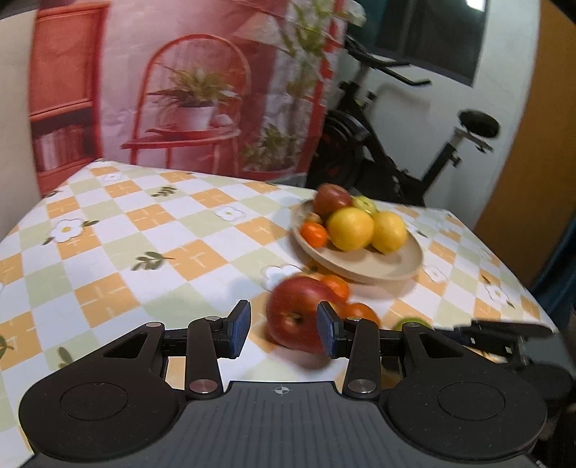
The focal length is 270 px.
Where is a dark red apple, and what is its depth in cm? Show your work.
Location: (292, 302)
Edges: (286, 347), (315, 279)
Apparent size = sqrt((315 - 286)^2 + (347 - 279)^2) = 74 px
Actual size ≈ 6.0 cm
Depth = focal length * actual size / apparent size = 270 * 6.0 / 74 = 21.9 cm
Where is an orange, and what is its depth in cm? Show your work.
Location: (315, 234)
Edges: (303, 223), (325, 244)
Apparent size = sqrt((325 - 303)^2 + (244 - 223)^2) = 30 px
Actual size ≈ 3.9 cm
Depth = focal length * actual size / apparent size = 270 * 3.9 / 30 = 35.1 cm
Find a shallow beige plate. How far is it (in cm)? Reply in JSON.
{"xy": [367, 265], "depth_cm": 34.2}
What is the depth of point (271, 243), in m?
0.35
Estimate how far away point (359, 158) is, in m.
1.31
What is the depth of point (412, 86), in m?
1.21
